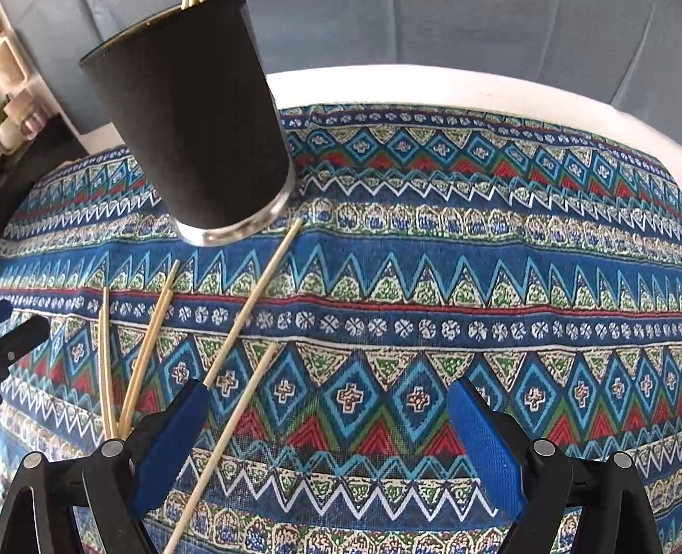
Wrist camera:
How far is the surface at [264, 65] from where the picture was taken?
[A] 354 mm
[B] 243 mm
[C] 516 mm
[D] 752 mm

A

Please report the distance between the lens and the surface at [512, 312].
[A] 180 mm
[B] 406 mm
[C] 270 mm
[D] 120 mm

A

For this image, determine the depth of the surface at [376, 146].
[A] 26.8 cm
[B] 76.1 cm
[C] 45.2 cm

A

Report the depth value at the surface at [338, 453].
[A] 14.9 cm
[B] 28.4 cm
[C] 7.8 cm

A

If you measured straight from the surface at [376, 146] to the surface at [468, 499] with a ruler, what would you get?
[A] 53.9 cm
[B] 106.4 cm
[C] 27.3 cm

C

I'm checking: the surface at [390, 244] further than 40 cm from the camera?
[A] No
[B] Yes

A

